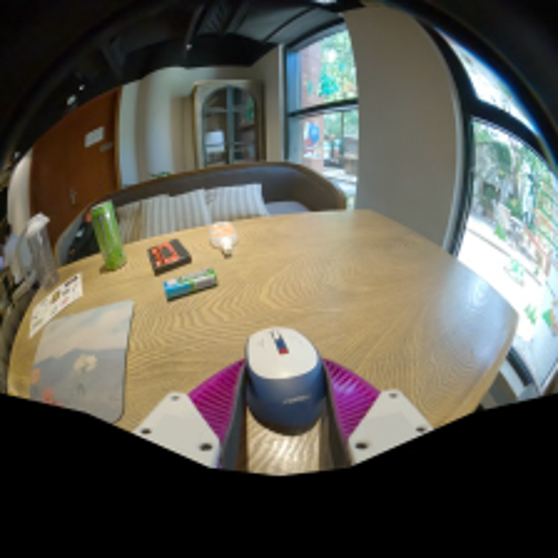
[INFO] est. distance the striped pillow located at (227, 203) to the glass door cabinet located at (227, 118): 1621 mm
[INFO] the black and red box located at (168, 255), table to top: 16 mm
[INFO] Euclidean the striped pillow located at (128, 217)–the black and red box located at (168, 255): 1091 mm
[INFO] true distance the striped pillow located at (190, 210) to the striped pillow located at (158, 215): 195 mm
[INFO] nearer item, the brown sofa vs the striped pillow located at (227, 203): The striped pillow
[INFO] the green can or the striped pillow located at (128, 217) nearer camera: The green can
